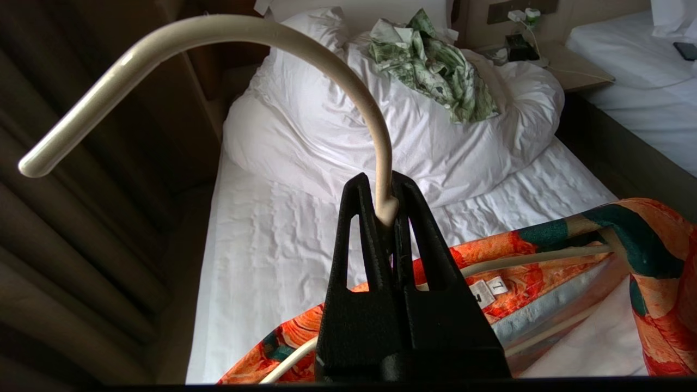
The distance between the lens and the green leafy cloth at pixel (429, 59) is 95.1 centimeters.
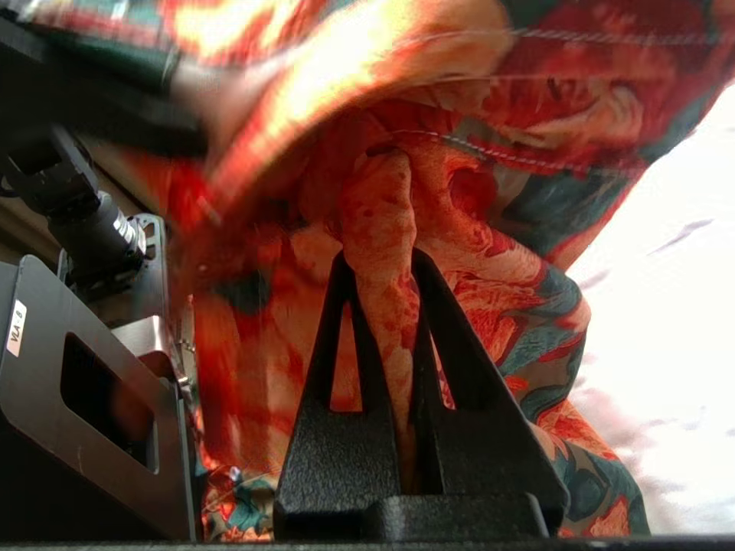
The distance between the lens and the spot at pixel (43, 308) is 32.9 centimeters.
